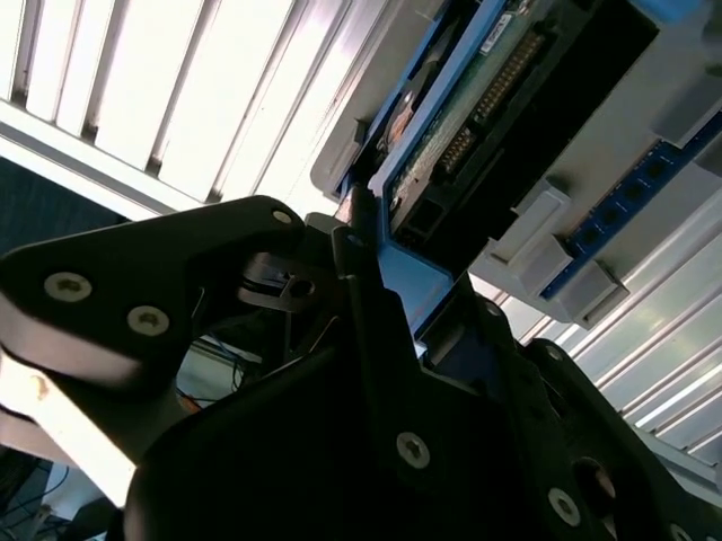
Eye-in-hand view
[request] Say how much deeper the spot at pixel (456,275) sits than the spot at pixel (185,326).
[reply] 5.7 centimeters
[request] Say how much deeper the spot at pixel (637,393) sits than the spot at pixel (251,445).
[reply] 28.5 centimeters
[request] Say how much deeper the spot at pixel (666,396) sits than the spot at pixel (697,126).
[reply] 13.3 centimeters
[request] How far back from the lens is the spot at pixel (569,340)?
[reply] 32.3 centimeters
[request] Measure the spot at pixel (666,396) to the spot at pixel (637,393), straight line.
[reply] 2.2 centimeters
